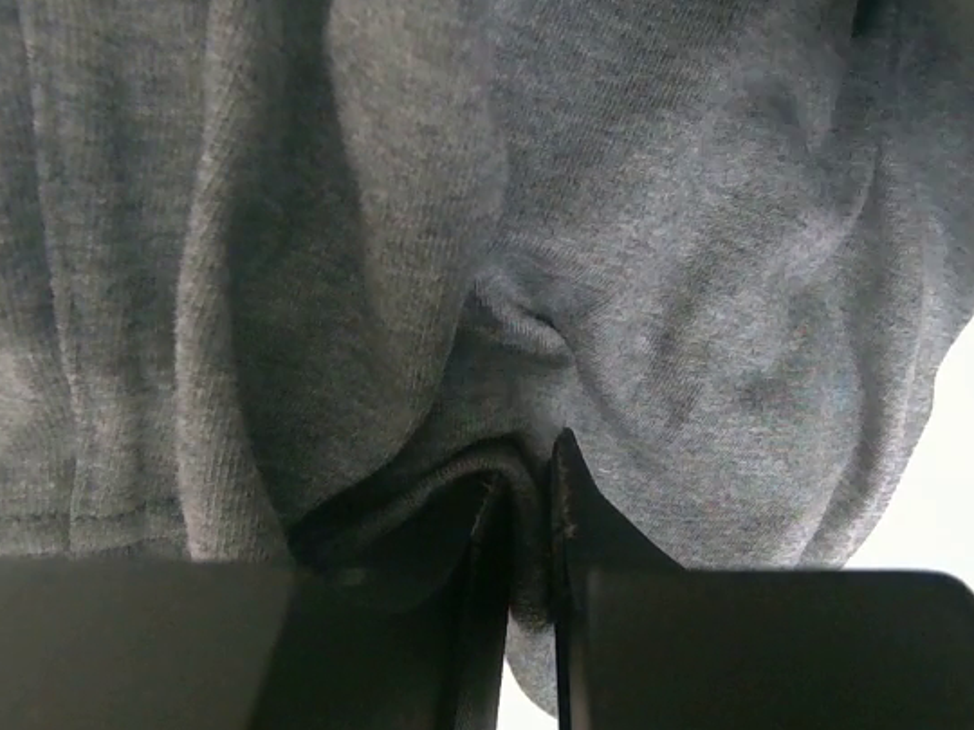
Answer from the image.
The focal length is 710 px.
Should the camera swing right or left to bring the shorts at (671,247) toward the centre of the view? right
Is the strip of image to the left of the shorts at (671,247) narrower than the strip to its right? no
